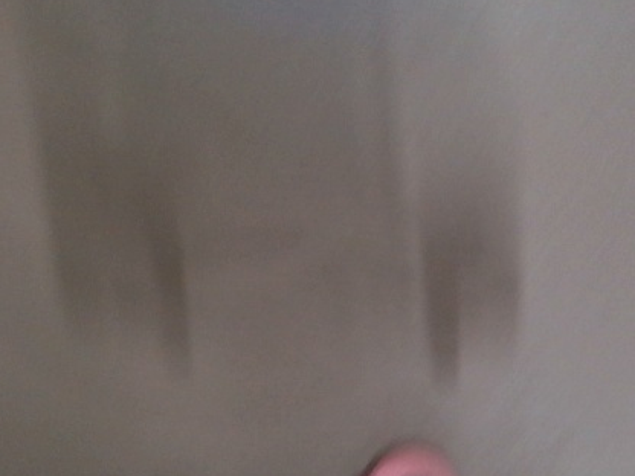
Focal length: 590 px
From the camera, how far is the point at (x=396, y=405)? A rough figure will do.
21 cm
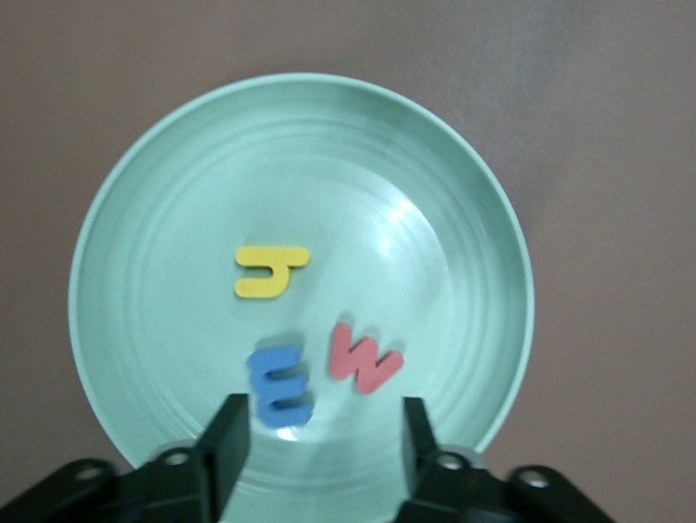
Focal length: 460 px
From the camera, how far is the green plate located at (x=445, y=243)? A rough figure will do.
22 cm
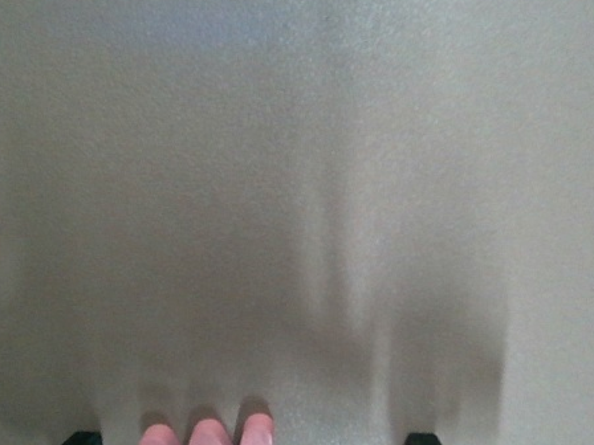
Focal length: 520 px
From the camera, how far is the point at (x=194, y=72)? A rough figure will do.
13 cm
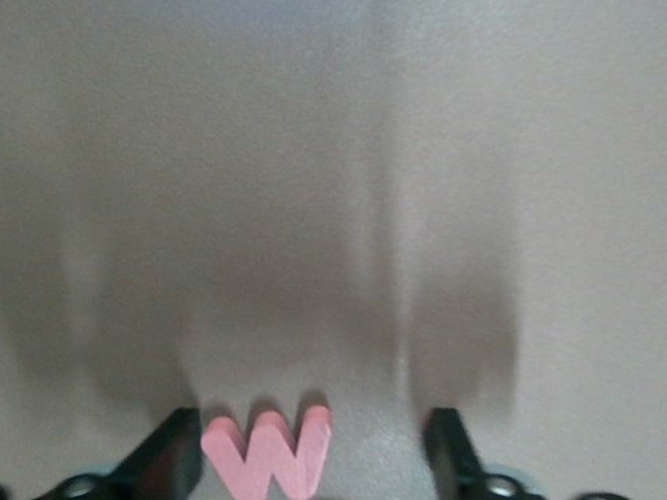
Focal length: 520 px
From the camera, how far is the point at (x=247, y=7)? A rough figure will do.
13 cm
